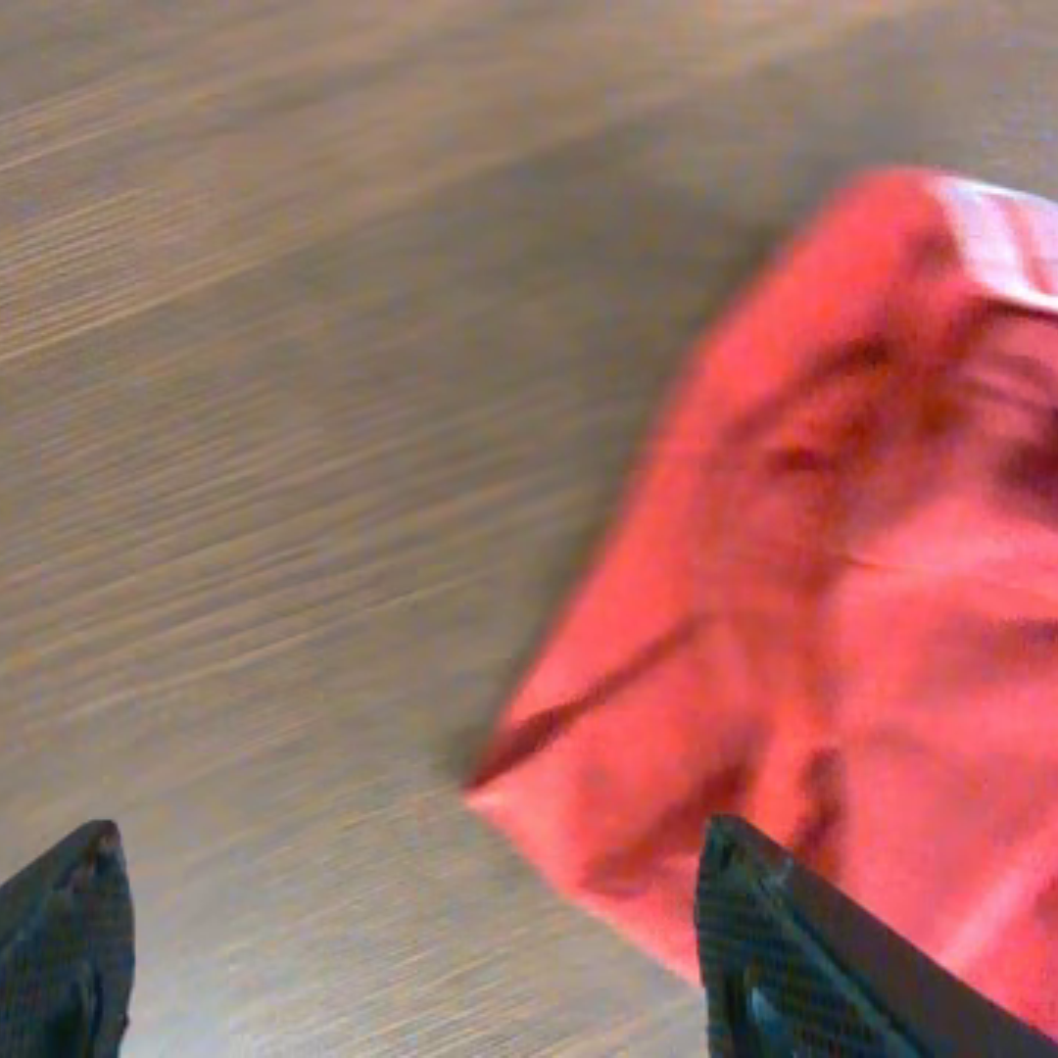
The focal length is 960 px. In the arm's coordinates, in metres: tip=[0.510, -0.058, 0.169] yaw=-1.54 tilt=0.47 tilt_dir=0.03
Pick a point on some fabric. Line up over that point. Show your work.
Fabric: pixel (950, 642)
Where the gripper would land: (417, 659)
Gap right in the image ≈ 0.124 m
Gap up in the image ≈ 0.011 m
Image right, in the arm's axes = (cos(yaw), sin(yaw)) = (cos(-1.54), sin(-1.54)) = (0.031, -1.000)
Image up, in the arm's axes = (-sin(yaw), cos(yaw)) = (1.000, 0.031)
Move = gap right · image right + gap up · image up = 0.124 · (0.031, -1.000) + 0.011 · (1.000, 0.031) = (0.015, -0.124) m
Goal = tip + move = (0.510, -0.058) + (0.015, -0.124) = (0.525, -0.182) m
Distance to move = √(0.015² + (-0.124)²) = 0.125 m
Already lined up (within 0.02 m)? 0.125 ≥ 0.02, so no
